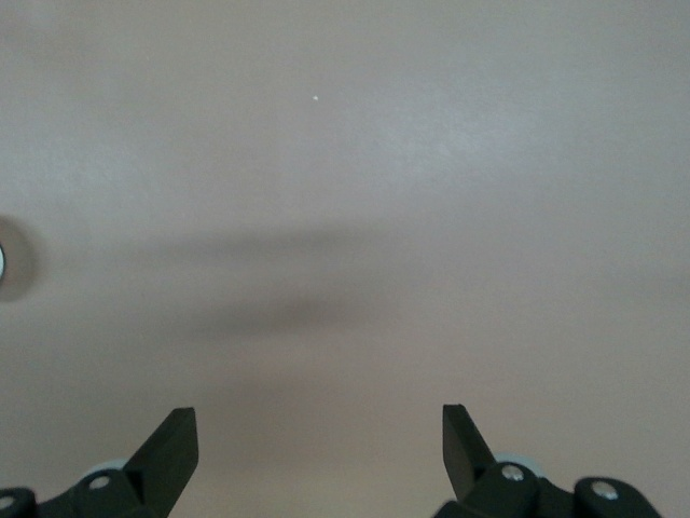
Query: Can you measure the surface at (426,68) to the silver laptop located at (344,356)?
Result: Not found
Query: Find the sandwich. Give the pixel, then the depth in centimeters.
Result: Not found
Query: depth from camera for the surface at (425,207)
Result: Approx. 51.5 cm
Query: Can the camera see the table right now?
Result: Yes
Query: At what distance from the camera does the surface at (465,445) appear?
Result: Approx. 11.9 cm
